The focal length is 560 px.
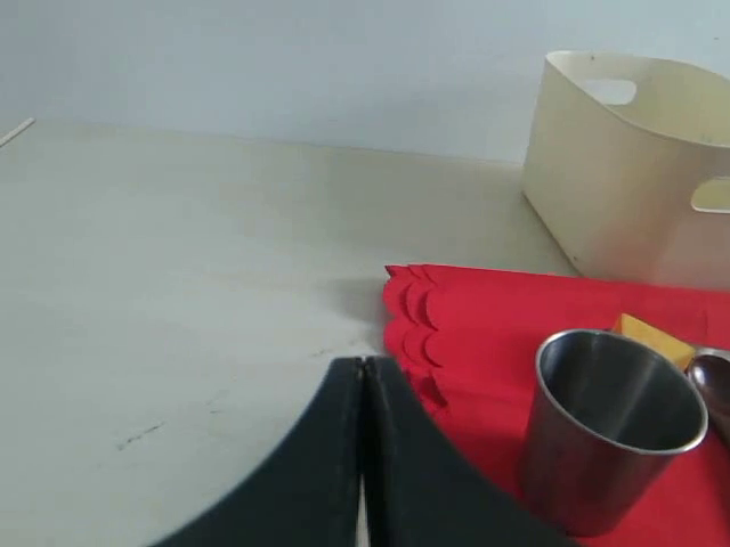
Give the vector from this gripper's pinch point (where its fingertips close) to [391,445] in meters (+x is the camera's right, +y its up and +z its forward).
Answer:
(0.003, 0.003, -0.038)

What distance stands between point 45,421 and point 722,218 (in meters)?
0.450

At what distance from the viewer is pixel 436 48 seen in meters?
0.609

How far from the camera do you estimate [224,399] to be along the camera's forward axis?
0.330 m

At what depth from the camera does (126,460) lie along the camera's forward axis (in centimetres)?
29.1

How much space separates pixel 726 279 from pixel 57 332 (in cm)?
48.1

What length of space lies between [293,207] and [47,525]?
1.089ft

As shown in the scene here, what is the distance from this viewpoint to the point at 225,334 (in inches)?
14.84

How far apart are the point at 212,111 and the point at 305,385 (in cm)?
41.6

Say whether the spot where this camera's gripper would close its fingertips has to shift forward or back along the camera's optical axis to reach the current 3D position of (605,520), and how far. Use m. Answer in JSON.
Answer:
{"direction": "forward", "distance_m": 0.126}

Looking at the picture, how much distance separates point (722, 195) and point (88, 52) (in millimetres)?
628

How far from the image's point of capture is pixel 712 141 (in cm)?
56.3

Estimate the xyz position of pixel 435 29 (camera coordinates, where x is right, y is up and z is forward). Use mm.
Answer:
(76, 232, 598)

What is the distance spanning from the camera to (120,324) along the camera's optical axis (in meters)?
0.377

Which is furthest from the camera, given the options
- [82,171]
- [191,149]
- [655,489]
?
[191,149]

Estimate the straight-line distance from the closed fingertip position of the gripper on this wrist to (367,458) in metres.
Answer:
0.021

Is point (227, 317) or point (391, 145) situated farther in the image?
point (391, 145)

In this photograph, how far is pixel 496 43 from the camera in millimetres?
606

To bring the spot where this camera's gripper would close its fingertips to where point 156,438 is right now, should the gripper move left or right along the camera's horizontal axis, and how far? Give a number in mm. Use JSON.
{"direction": "left", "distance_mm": 112}

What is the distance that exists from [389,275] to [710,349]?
209mm

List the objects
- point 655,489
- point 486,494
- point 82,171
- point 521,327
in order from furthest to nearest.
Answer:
point 82,171, point 521,327, point 655,489, point 486,494

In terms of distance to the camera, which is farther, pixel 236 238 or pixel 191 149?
pixel 191 149

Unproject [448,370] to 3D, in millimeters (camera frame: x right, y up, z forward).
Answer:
(52, -74, 340)

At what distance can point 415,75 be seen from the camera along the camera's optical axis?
0.626 metres

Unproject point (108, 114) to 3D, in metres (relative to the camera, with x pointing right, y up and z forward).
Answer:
(-0.294, 0.155, 0.655)

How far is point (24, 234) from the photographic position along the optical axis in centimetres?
45.6

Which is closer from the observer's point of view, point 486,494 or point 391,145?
point 486,494
